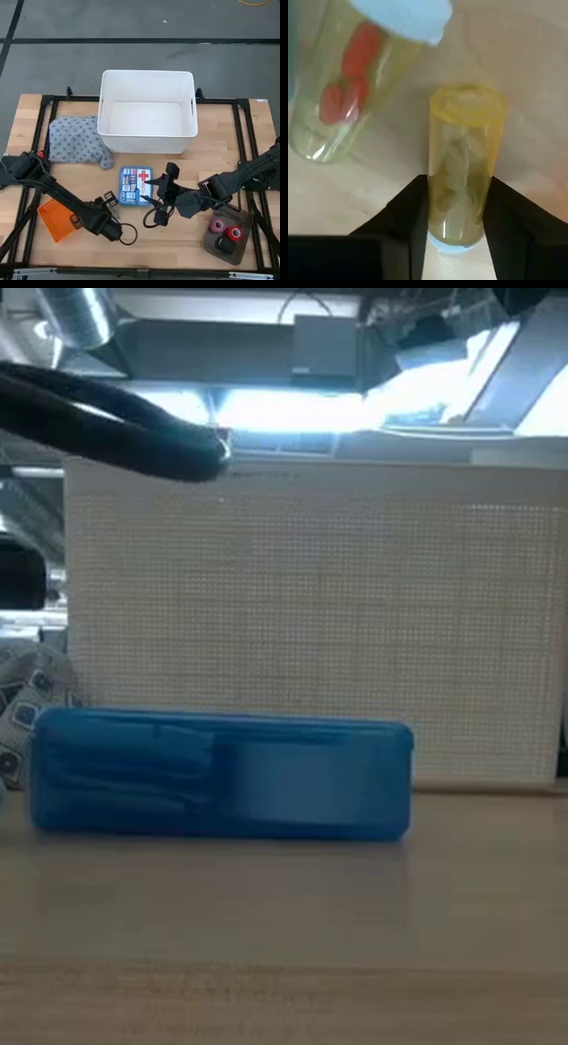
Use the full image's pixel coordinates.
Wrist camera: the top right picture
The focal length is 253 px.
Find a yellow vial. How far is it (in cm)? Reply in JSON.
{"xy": [460, 155], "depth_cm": 9.1}
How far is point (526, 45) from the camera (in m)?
0.08
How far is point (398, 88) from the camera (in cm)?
9.6
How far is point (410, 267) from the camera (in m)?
0.06
